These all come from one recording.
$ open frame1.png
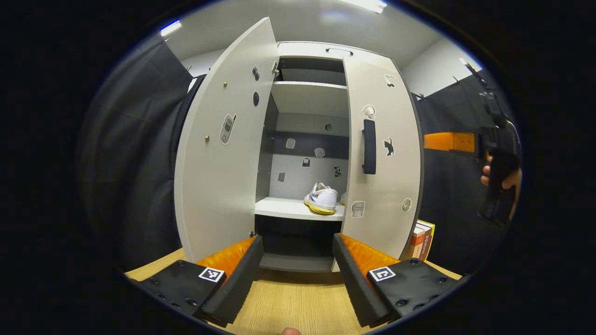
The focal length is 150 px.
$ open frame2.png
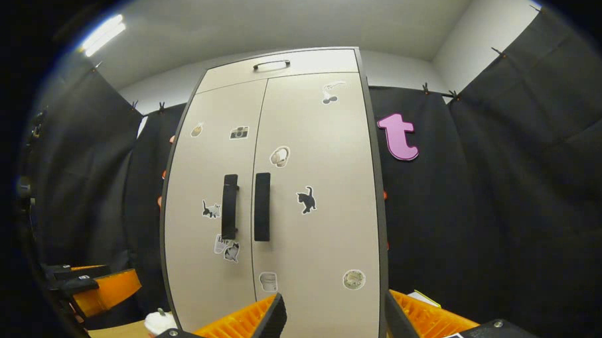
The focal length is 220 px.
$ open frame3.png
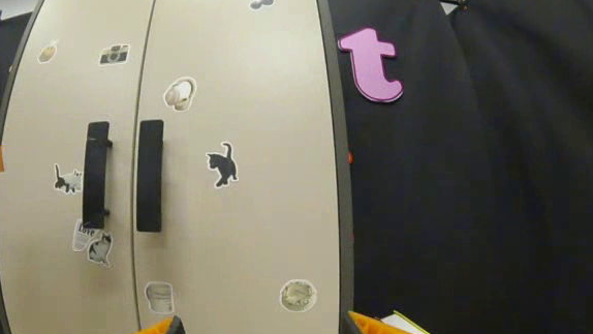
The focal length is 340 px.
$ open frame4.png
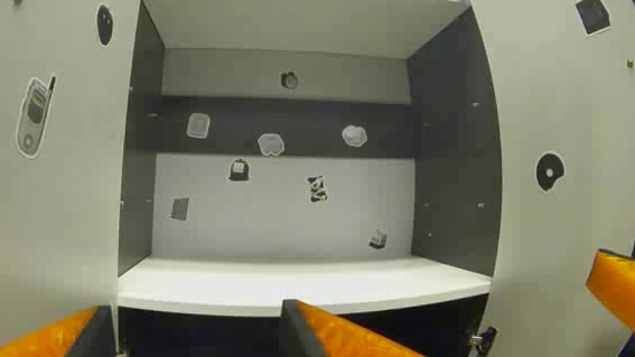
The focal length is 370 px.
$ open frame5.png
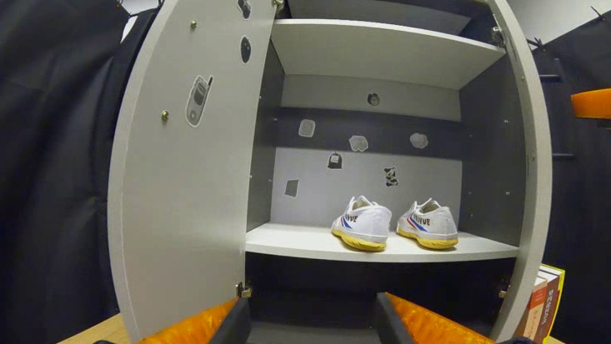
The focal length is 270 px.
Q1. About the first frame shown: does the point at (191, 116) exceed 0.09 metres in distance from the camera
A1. Yes

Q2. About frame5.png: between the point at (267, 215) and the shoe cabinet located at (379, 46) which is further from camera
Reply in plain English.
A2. The point at (267, 215) sits farther back.

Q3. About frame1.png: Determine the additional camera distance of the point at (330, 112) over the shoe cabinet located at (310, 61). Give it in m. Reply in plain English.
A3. The point at (330, 112) is 0.178 metres farther back.

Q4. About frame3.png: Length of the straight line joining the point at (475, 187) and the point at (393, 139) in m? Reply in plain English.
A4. Around 0.288 metres, point to point.

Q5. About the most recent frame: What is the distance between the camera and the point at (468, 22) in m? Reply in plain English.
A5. That's 0.496 metres.

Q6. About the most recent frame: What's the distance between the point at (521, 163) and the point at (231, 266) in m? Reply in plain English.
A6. Roughly 0.523 metres in a straight line.

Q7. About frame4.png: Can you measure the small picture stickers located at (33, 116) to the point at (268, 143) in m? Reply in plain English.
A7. Estimated: 0.495 metres.

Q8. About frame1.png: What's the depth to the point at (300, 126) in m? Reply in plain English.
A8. The camera is 0.666 metres from the point at (300, 126).

